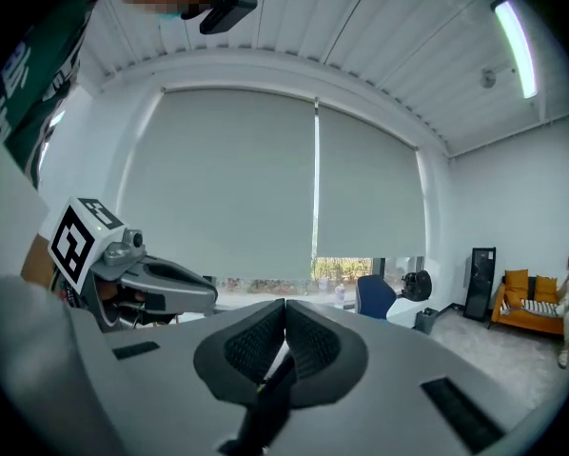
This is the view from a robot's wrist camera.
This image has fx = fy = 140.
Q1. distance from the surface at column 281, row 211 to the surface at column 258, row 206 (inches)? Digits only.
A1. 7.8

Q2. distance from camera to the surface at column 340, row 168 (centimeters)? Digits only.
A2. 136.0

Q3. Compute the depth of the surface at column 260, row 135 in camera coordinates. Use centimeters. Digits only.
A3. 120.4

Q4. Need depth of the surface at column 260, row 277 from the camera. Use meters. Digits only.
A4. 1.134

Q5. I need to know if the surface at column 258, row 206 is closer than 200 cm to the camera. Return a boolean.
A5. True

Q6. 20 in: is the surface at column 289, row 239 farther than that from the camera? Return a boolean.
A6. True

